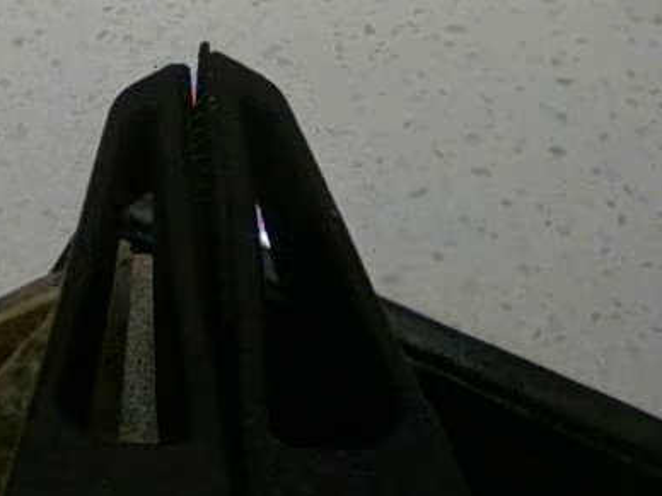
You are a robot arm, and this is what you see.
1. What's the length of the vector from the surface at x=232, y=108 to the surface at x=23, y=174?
Around 14.7 centimeters, point to point.
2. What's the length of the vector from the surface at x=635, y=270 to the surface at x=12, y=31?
Around 15.9 centimeters, point to point.
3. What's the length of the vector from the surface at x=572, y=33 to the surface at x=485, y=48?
Around 2.5 centimeters, point to point.
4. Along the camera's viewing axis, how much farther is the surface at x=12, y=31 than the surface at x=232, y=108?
16.2 centimeters more distance.
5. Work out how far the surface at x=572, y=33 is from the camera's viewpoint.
29.8 centimeters, roughly.
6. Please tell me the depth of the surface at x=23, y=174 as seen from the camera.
Approximately 24.5 centimeters.
